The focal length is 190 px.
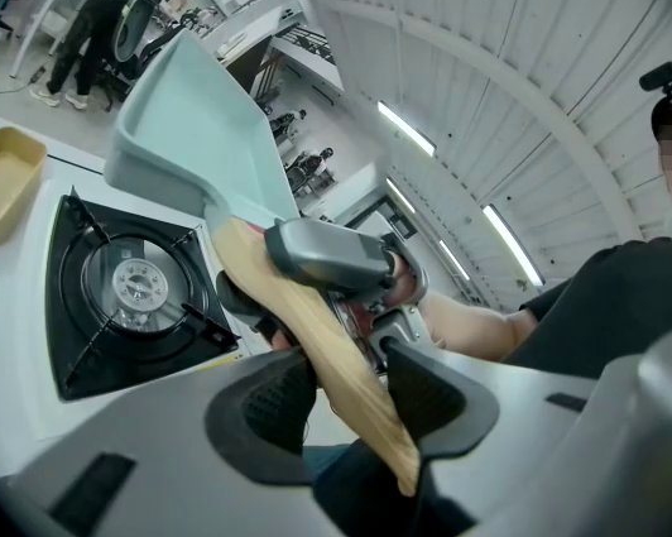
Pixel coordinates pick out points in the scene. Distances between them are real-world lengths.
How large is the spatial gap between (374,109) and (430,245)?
11.824ft

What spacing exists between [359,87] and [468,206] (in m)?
3.27

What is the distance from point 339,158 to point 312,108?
1.67 meters

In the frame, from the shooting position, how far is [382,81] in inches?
88.88

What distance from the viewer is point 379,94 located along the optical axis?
2607mm

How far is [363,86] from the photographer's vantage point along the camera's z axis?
2.78m

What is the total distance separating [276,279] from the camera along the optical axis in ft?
0.29

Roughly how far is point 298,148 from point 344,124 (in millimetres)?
1284

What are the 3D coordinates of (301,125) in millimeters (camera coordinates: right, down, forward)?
(-936, -3608, 4092)

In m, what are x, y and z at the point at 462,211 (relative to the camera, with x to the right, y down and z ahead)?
(2.425, -1.070, 3.108)

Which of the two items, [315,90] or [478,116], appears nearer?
[478,116]

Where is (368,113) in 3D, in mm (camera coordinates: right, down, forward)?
(675, -3456, 3437)

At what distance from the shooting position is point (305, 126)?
13.409 ft

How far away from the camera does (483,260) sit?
3558 millimetres

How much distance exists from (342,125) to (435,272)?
178.61 inches

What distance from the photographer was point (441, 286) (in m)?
4.85

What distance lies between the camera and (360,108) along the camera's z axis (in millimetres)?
3487

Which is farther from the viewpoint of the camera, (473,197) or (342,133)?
(342,133)

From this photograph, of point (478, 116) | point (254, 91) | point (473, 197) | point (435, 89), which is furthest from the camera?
point (254, 91)

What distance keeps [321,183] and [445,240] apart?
3419 millimetres

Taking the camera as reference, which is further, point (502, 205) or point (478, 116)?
point (502, 205)

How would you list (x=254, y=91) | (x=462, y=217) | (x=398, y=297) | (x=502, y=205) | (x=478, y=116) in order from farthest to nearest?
(x=254, y=91) > (x=462, y=217) > (x=502, y=205) > (x=478, y=116) > (x=398, y=297)

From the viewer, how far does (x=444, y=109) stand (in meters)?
1.74
